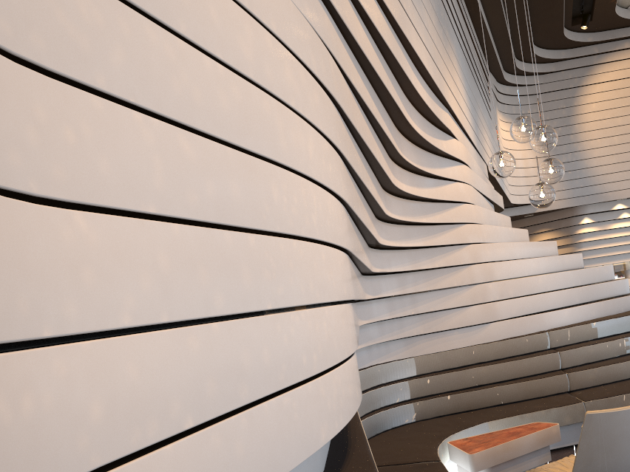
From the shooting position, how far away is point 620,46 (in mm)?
13201

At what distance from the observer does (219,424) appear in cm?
115

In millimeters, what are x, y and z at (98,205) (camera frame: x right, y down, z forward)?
(-312, -42, 961)

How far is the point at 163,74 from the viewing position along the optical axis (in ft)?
3.95

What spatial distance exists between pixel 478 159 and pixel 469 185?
147 centimetres

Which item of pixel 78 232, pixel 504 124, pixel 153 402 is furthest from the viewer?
pixel 504 124

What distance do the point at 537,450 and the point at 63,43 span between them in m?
4.25

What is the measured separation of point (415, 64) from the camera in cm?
435

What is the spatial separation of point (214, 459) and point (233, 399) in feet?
0.43

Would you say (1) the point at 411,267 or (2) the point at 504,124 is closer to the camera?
(1) the point at 411,267

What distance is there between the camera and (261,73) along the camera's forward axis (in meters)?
1.65

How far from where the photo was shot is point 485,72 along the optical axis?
11056 mm

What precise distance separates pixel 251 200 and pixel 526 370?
4.81 metres

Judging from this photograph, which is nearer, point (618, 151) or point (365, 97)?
point (365, 97)

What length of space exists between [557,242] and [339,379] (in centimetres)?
1307

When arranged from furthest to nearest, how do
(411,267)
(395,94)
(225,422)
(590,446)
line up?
(411,267), (395,94), (590,446), (225,422)

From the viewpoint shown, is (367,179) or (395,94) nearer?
(367,179)

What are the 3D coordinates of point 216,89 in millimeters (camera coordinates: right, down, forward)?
(-202, -299, 1395)

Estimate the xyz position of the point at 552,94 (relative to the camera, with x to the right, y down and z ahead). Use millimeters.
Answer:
(4765, -2800, 13423)

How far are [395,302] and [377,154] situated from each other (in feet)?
6.51

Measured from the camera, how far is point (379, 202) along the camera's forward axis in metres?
3.93

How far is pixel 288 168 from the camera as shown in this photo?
1.75 meters

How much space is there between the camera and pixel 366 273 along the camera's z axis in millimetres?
4696
